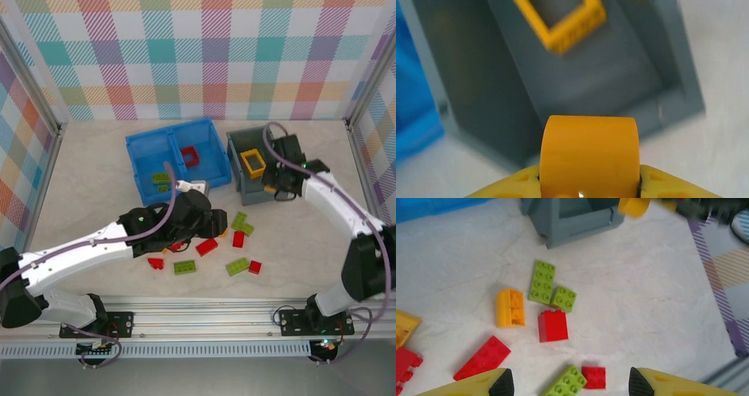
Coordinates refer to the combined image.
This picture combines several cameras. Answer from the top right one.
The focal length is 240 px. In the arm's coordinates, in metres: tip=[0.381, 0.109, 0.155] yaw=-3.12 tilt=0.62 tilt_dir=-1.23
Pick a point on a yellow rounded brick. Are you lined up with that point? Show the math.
Yellow rounded brick: at (589, 150)
Where the gripper would land, going straight down: (590, 180)
Error right in the image ~ 0.004 m
Error up in the image ~ 0.015 m
Image right, in the arm's axes = (cos(yaw), sin(yaw)) = (cos(-3.12), sin(-3.12)) = (-1.000, -0.022)
Image up, in the arm's axes = (-sin(yaw), cos(yaw)) = (0.022, -1.000)
Move = error right * image right + error up * image up = 0.004 * (-1.000, -0.022) + 0.015 * (0.022, -1.000) = (-0.004, -0.015) m
Goal = tip + move = (0.381, 0.109) + (-0.004, -0.015) = (0.377, 0.094) m
Length of the move = sqrt((-0.004)**2 + (-0.015)**2) = 0.016 m
Lined up (within 0.02 m)? 0.016 < 0.02, so yes
